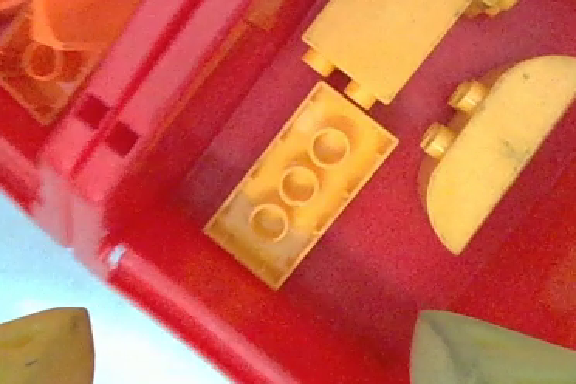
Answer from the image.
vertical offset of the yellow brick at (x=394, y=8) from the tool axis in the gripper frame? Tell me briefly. Go 2.4 cm up.
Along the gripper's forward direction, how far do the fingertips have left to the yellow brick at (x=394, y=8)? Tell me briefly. 9.7 cm.
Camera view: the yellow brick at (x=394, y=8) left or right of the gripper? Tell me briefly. Looks like right.
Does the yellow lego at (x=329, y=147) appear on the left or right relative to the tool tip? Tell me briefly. It's right for the yellow lego at (x=329, y=147).
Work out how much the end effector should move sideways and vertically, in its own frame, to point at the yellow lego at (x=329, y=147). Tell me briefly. The gripper should go 2.5 cm right and 2.4 cm down.
